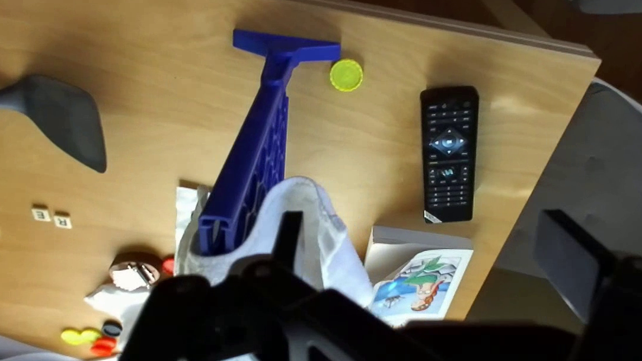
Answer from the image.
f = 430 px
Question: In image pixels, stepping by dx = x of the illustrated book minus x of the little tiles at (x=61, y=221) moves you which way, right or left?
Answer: Right.

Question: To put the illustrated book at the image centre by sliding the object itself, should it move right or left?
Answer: Left.

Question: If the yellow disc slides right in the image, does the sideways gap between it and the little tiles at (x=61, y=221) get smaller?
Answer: No.

